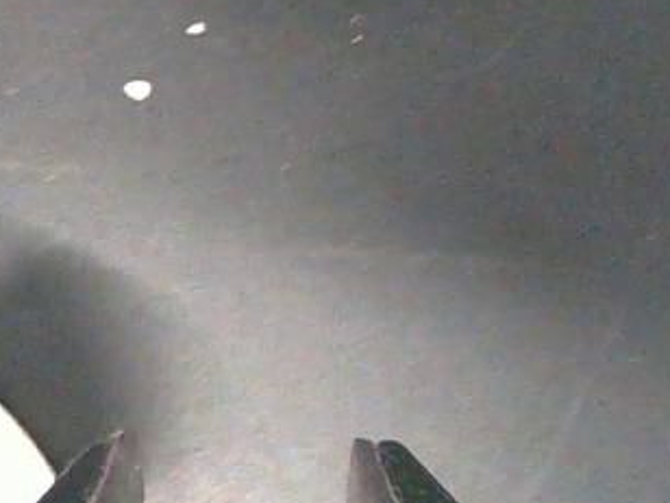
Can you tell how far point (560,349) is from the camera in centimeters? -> 17.5 centimeters
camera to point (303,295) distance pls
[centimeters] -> 17.5 centimeters
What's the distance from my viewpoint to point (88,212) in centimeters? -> 17.4 centimeters
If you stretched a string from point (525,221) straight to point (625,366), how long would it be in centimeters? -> 3.4 centimeters
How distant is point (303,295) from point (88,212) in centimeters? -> 4.8 centimeters
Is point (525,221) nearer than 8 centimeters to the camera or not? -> no
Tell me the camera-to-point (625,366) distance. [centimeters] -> 17.5 centimeters
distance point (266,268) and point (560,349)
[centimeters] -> 6.0 centimeters
